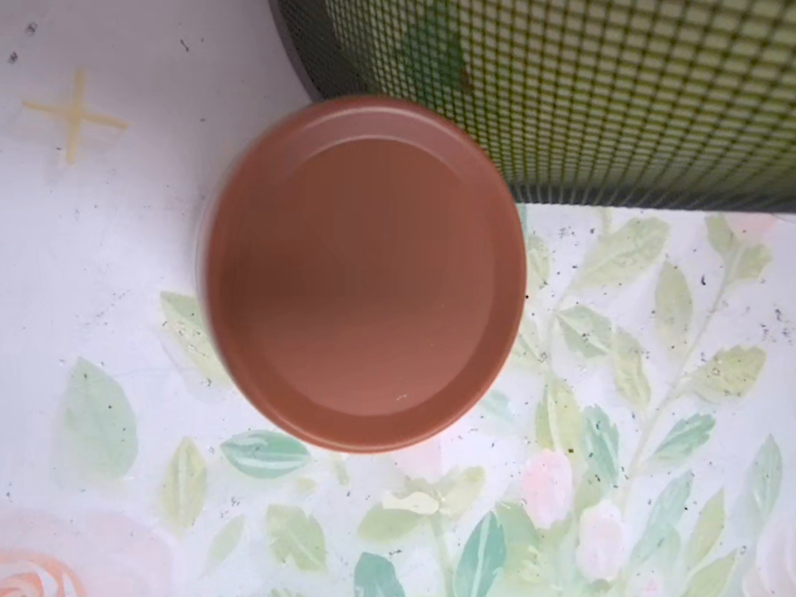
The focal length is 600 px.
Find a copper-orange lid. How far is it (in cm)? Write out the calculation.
Position in the image: (362, 292)
Endpoints: (203, 274), (525, 274)
Size in the image = 525 − 203 = 322 px
Actual size ≈ 7.8 cm
Distance = focal length × actual size ÷ size in the image = 600 × 7.8 ÷ 322 = 14.5 cm
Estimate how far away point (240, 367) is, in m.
0.135
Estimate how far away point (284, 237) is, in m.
0.133
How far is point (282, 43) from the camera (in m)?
0.237
